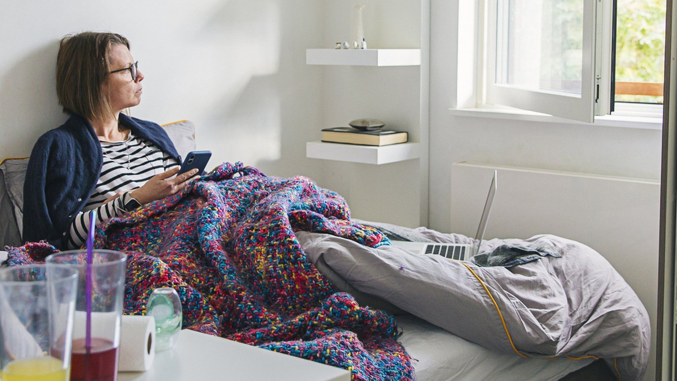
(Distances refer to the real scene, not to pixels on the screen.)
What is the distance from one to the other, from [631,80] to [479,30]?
2.22ft

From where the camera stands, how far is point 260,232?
4.80ft

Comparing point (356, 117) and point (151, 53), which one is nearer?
point (151, 53)

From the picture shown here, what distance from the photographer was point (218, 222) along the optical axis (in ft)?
5.16

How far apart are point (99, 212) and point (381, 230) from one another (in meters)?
0.84

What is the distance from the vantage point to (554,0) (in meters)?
2.19

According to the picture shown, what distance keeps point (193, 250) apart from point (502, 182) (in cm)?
135

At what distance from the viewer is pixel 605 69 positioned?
195 centimetres

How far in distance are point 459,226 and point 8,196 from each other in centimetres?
161

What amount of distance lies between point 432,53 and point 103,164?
1.41 meters

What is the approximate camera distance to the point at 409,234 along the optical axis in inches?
84.2

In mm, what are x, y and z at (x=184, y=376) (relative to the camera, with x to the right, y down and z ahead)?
(-186, 225, 811)

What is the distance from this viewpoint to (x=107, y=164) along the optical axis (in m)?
2.07

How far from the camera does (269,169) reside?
117 inches

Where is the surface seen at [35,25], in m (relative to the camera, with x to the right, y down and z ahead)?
(-0.95, -0.52, 2.11)

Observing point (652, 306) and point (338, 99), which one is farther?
point (338, 99)

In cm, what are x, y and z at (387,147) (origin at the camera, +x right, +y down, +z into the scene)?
(20, -17, 269)

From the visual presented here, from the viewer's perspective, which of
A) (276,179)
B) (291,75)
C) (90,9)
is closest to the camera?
(276,179)

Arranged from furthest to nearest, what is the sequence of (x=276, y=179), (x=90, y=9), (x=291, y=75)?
(x=291, y=75) > (x=90, y=9) > (x=276, y=179)

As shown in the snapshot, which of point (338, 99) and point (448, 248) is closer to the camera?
point (448, 248)

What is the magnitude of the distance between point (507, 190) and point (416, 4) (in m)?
0.87

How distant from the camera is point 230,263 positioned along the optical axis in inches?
57.7

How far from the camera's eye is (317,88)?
125 inches
